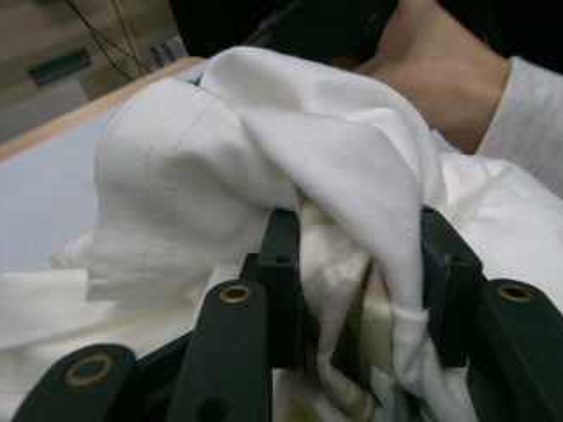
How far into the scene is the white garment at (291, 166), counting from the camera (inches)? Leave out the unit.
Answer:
3.4
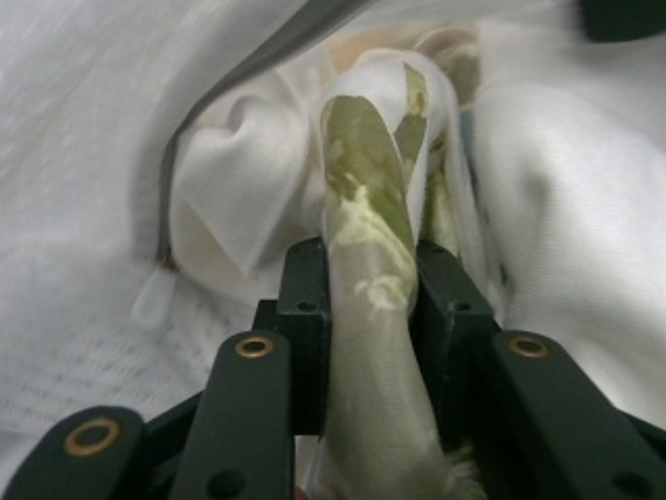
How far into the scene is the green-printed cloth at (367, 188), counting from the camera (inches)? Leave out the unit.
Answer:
3.4
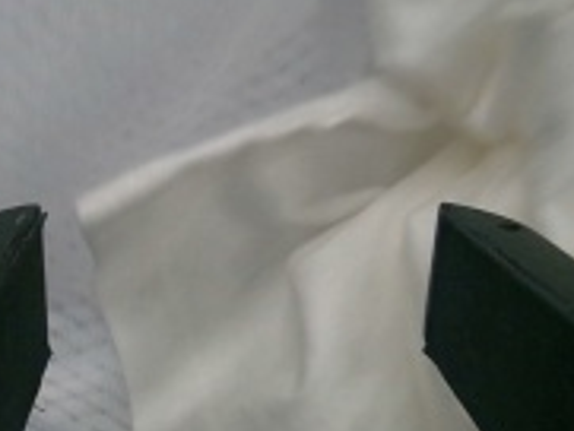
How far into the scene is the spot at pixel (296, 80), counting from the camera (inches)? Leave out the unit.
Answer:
9.2
